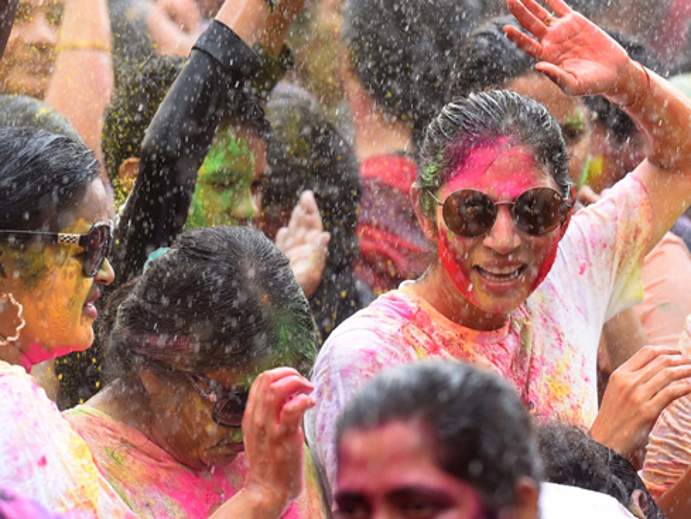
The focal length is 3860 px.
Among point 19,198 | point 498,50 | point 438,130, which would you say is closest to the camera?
point 19,198

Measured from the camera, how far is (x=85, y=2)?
1134 cm

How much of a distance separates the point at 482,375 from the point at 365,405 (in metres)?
0.22

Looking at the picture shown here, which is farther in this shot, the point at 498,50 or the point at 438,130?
the point at 498,50

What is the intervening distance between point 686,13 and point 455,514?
32.2 feet

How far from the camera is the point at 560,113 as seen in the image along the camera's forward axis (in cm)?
986

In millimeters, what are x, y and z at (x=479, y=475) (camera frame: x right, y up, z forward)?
(184, -296, 5292)

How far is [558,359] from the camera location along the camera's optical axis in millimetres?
8070

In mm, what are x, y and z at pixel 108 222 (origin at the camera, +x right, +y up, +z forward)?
(-436, 68, 7110)

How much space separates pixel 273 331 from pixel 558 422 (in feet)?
1.90

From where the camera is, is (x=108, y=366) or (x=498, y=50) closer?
(x=108, y=366)

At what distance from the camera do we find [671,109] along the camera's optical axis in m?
8.57

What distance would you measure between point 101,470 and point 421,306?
2.90ft

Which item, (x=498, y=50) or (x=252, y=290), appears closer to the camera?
(x=252, y=290)

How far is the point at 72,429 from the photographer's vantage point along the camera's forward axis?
7.01 m

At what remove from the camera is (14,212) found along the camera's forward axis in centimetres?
679

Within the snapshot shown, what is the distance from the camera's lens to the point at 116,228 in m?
8.37

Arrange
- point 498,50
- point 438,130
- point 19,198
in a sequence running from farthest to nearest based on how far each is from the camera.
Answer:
1. point 498,50
2. point 438,130
3. point 19,198

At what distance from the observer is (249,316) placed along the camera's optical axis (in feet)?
24.0

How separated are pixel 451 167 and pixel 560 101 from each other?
6.53 ft

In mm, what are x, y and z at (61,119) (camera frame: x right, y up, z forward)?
(-642, 316, 8748)

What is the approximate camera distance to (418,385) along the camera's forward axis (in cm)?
543

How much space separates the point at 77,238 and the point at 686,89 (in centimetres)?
506
